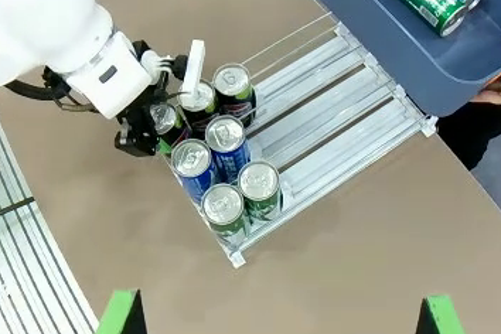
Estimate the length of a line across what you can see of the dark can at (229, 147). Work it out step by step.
Actual span ≈ 4.4 cm
Endpoints: (213, 154), (246, 141)
Span in pixels = sqrt((246 - 213)^2 + (154 - 141)^2) = 35 px
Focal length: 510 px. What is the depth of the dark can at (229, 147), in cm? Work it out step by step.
Depth = focal length * actual span / span in pixels = 510 * 4.4 / 35 = 64.1 cm
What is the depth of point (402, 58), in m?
0.628
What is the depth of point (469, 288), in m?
0.699
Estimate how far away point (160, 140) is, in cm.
68.0
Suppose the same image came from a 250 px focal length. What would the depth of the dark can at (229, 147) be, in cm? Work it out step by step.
Depth = focal length * actual span / span in pixels = 250 * 4.4 / 35 = 31.4 cm
